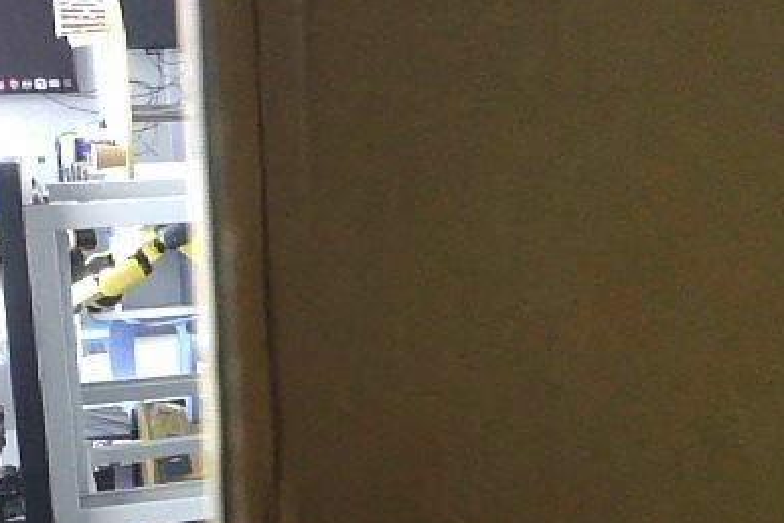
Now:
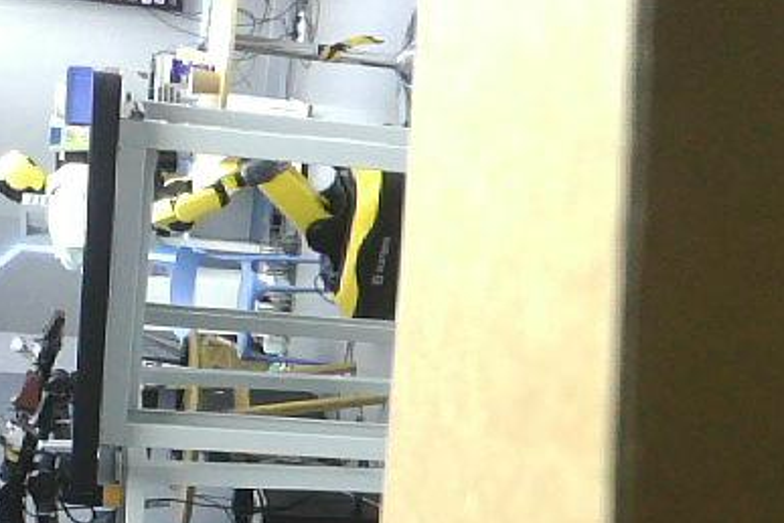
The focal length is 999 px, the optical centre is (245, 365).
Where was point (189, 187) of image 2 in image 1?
[110, 261]
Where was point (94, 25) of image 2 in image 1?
out of view
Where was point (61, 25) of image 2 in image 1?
out of view
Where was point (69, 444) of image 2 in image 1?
out of view
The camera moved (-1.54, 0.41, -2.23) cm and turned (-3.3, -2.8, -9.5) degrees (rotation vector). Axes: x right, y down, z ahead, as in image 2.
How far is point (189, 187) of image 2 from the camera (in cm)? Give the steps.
In image 1: (110, 261)
Lens distortion: small
Without the rotation = (110, 261) rotated by (3.3, 2.8, 9.5) degrees = (182, 186)
Parallax in x = 182 - 189 = -7 px, too small to triangulate
Estimated depth ≈ 290.9 cm
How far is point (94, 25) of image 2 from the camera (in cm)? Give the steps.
In image 1: out of view, so can't triangulate
Estimated depth ≈ 395.7 cm
